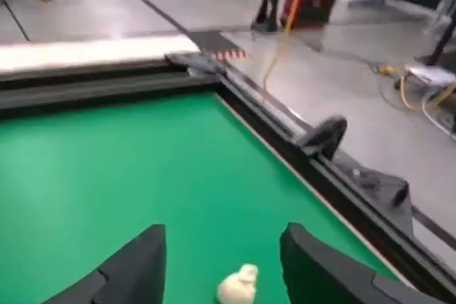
My fingers reach the cream figurine at pixel (x=237, y=291) once I move 18 millimetres right, 89 millimetres down and 89 millimetres forward.
